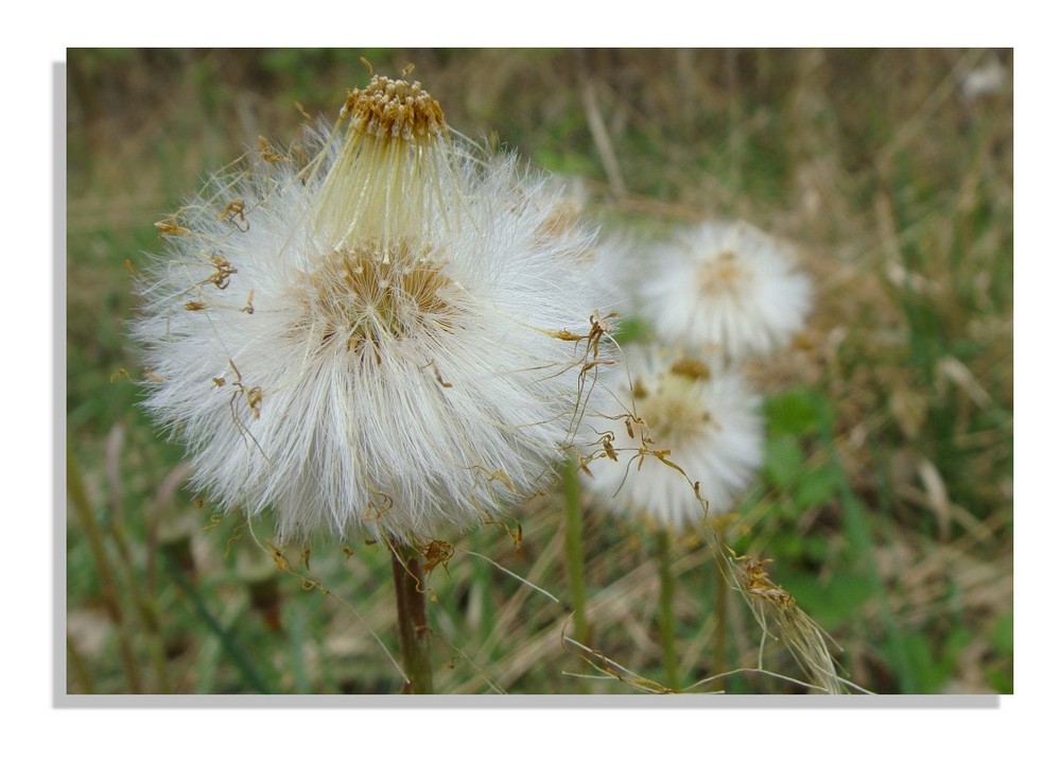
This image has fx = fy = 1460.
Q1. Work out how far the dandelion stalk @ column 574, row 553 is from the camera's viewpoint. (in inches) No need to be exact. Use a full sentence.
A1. The depth of the dandelion stalk @ column 574, row 553 is 11 in.

